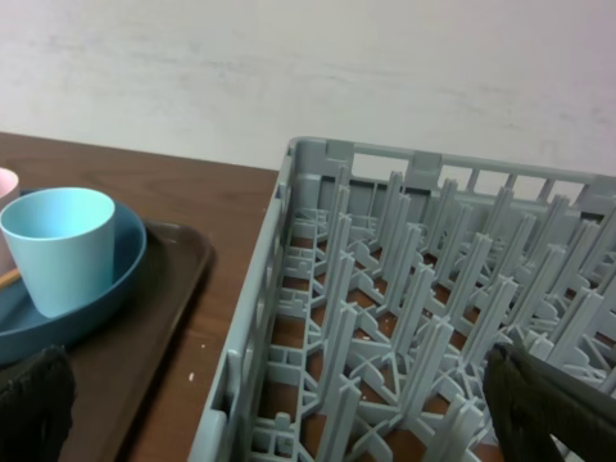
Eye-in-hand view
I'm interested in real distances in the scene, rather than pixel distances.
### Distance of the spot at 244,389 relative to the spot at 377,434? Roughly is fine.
10 cm

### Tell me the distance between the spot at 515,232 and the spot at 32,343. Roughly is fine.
41 cm

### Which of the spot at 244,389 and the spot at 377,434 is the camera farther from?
the spot at 377,434

